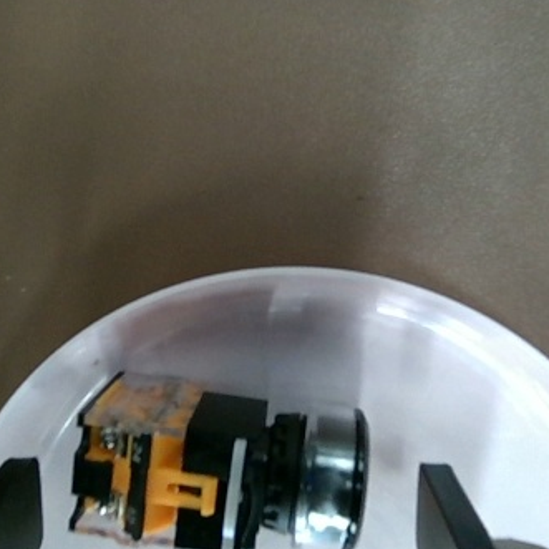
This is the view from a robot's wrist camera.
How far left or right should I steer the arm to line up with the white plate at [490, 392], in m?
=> Right 0.065 metres
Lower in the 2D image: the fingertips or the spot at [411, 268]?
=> The fingertips
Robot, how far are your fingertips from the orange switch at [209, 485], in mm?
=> 22 millimetres
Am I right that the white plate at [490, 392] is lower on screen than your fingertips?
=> No
